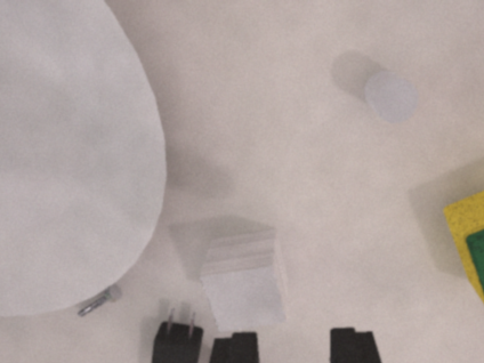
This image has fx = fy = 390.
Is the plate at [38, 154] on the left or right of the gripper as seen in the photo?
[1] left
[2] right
1
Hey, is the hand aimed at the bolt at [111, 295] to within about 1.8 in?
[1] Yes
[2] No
2
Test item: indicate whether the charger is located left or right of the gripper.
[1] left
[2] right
1
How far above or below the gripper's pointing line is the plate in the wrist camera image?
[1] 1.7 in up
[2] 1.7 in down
1
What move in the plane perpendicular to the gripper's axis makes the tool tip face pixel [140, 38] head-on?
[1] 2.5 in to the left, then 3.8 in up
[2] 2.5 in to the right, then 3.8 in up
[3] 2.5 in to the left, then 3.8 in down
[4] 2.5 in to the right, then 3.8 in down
1
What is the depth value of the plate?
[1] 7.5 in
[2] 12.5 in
1
